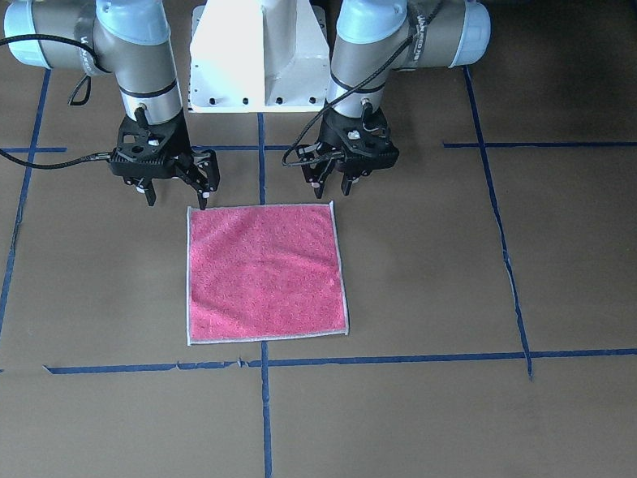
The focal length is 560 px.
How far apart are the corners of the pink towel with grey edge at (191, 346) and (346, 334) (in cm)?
23.5
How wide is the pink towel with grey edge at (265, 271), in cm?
24.5
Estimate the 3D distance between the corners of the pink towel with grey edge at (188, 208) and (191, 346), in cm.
24.1
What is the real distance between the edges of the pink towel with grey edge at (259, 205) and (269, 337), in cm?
23.3
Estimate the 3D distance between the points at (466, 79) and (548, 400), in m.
0.625
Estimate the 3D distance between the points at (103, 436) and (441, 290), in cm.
55.3
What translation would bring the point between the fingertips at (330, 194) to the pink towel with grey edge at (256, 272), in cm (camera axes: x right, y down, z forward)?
-11.9, 13.0, -3.7
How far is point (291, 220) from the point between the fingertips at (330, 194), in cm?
7.7
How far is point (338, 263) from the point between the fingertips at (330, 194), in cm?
11.7
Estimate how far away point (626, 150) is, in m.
1.027
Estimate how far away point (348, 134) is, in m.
0.754
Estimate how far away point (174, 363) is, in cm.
82.9
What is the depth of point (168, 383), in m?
0.814
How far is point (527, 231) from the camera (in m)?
0.952
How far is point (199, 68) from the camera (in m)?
1.054
